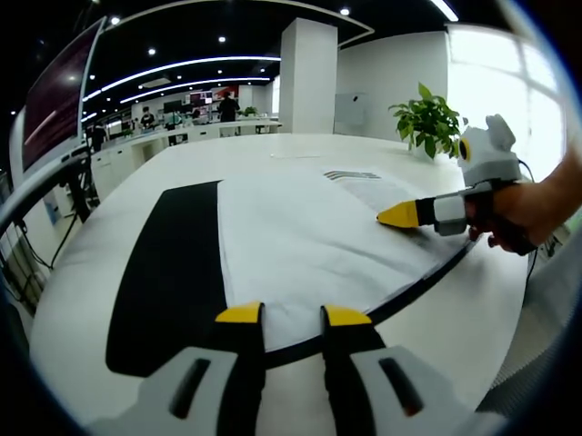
Query: From the camera, how far is the spot at (284, 104)? Round it. Say it as you would aloud.
Result: one hundred three inches
Query: What's farther from the viewpoint: the spot at (308, 377) or the spot at (381, 175)?
Result: the spot at (381, 175)
Query: Does the spot at (380, 321) lie farther from the camera than the spot at (233, 151)?
Result: no
Query: How far is the spot at (308, 377) away from the spot at (321, 93)? Round it. Say it as you would aloud.
Result: one hundred twenty-three inches
Query: Which object lies further away from the lens, the spot at (321, 93) or the spot at (410, 188)?
Result: the spot at (321, 93)
Query: how far is the spot at (380, 321) from the spot at (284, 104) in real life
Round it. Say it as you would aloud.
Result: one hundred twenty-three inches
Query: Tell me the distance between the spot at (410, 188) and the spot at (381, 175). Round it. Say it as you would aloud.
Result: three inches
